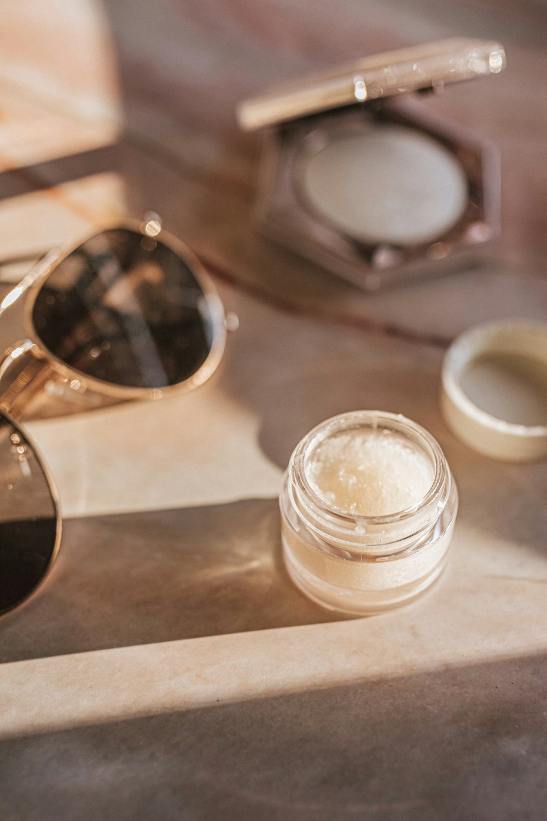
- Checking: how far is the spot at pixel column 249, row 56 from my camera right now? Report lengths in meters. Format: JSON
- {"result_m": 0.37}
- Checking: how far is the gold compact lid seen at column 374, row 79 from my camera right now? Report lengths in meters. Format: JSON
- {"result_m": 0.30}
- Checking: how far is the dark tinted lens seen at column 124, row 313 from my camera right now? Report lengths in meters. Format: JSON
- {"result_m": 0.30}
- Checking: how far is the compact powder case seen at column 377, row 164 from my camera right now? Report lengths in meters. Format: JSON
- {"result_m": 0.32}
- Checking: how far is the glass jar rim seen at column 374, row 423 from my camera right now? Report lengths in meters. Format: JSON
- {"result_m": 0.25}
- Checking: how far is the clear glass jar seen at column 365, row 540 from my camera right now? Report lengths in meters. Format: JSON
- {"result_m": 0.24}
